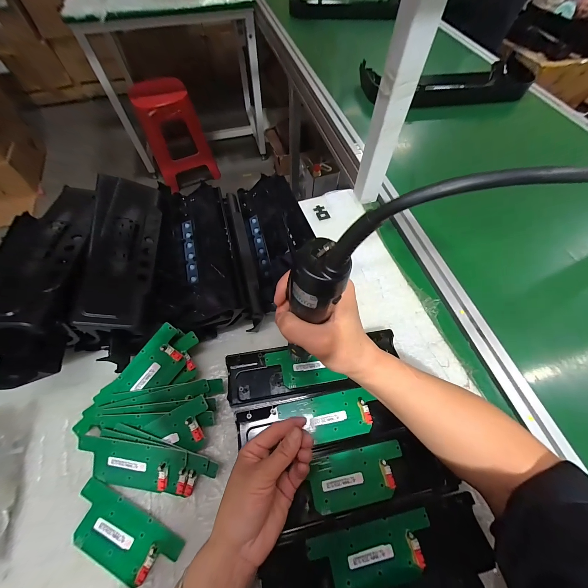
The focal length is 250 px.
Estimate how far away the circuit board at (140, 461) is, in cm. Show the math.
Edges: (80, 443), (186, 461)
Actual size ≈ 12.8 cm
Size in the image = sqrt((186 - 80)^2 + (461 - 443)^2) = 108 px
Distance from the camera = focal length * actual size / size in the image = 250 * 12.8 / 108 = 29.6 cm
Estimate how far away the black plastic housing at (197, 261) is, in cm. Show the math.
Edges: (217, 187), (196, 334)
Actual size ≈ 23.7 cm
Size in the image = sqrt((217 - 196)^2 + (334 - 187)^2) = 148 px
Distance from the camera = focal length * actual size / size in the image = 250 * 23.7 / 148 = 40.0 cm
